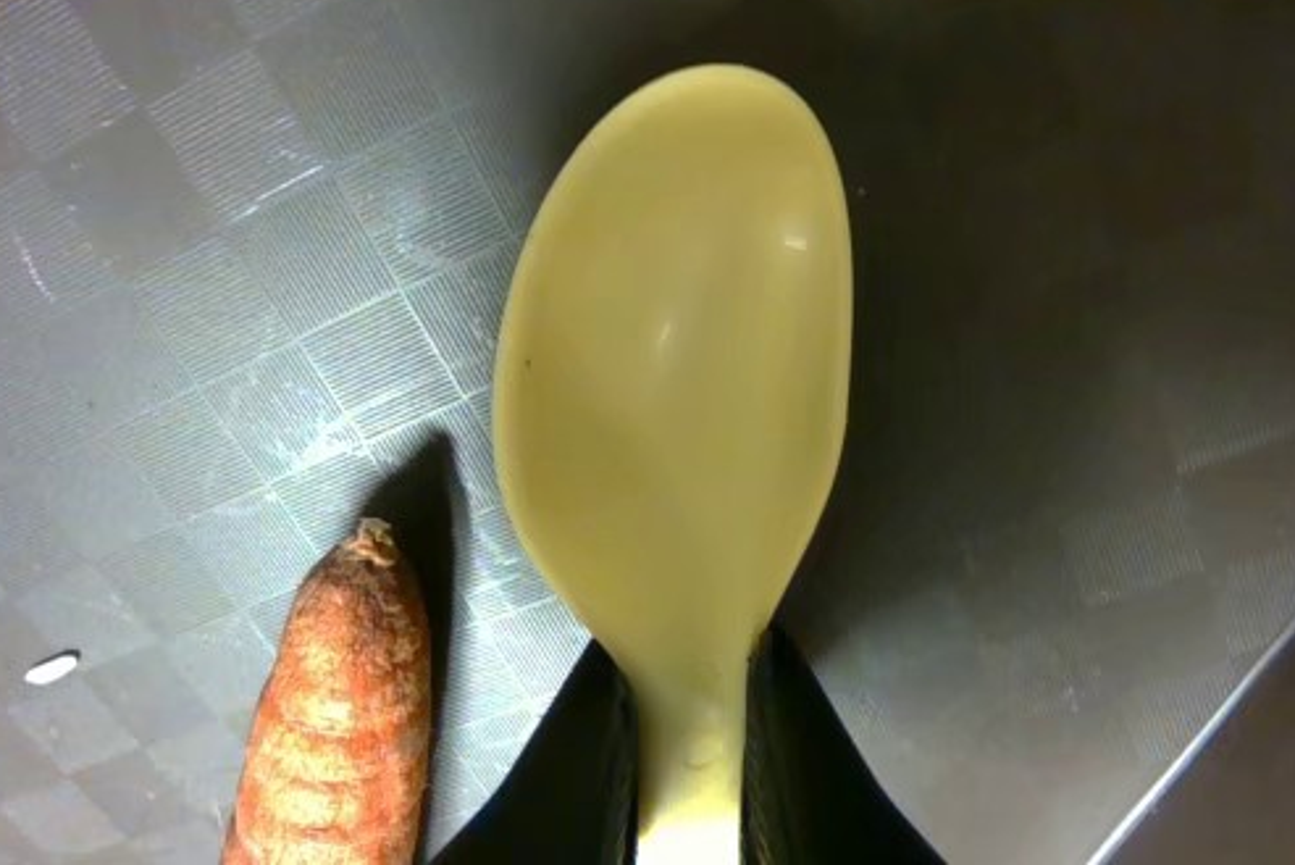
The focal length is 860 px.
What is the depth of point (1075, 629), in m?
0.093
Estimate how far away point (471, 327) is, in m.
0.082
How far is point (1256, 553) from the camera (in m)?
0.088
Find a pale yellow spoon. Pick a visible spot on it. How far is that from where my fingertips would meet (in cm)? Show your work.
Where the fingertips would meet: at (670, 701), depth ≈ 9.5 cm
Pale yellow spoon: at (671, 374), depth ≈ 7.8 cm
Ahead = object depth − fingertip depth = 7.8 − 9.5 = -1.7 cm
Right of the fingertips ≈ 0.0 cm
Down from the fingertips ≈ -3.6 cm
Distance = √(ahead² + right² + down²) = √((-1.7)² + 0.0² + (-3.6)²) = 4.0 cm
